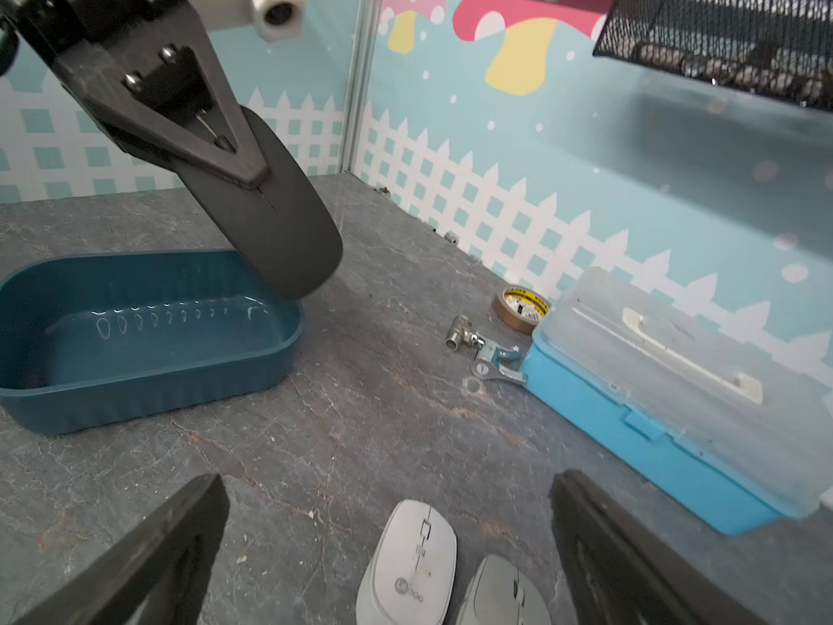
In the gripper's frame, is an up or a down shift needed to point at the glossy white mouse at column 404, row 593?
down
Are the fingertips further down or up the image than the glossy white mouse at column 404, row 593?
up
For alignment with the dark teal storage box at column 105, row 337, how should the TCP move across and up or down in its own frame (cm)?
left by 29.7 cm and down by 10.4 cm
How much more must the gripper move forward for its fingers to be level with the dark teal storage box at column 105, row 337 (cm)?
24.5 cm
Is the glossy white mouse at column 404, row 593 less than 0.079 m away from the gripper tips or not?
no
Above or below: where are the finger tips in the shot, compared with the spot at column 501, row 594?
above
